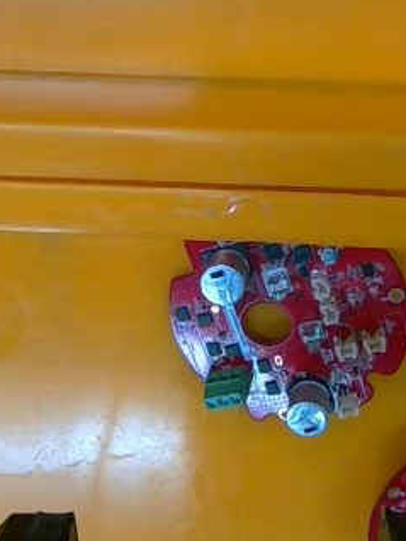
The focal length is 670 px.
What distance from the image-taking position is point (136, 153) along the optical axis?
0.583ft

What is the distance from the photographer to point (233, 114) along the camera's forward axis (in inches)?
7.43

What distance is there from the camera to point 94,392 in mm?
283

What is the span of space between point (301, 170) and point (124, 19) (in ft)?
0.302

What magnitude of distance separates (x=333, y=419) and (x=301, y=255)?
81 millimetres

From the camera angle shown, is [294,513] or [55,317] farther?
[294,513]

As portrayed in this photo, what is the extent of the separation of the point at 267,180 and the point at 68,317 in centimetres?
12.3

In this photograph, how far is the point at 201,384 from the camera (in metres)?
0.279

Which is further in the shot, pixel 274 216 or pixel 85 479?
pixel 85 479

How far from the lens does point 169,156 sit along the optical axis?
178 mm

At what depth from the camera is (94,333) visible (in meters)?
0.272

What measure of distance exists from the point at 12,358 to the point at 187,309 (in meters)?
0.076

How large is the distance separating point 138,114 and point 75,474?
0.177m

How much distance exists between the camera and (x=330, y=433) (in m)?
0.285

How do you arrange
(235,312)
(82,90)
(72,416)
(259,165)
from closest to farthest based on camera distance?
(259,165) → (82,90) → (235,312) → (72,416)

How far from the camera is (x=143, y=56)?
0.749ft

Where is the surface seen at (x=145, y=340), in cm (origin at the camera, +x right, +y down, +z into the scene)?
(-2.3, 2.7, 27.2)

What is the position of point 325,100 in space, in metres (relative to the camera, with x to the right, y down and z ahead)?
(0.039, -0.054, 0.208)

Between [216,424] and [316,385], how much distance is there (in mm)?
51

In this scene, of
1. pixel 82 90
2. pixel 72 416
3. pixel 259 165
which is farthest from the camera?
pixel 72 416

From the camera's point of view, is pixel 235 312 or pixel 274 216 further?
pixel 235 312

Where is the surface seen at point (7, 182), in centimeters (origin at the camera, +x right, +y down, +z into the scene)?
(-5.3, -2.4, 18.2)

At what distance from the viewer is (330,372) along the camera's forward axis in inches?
10.25
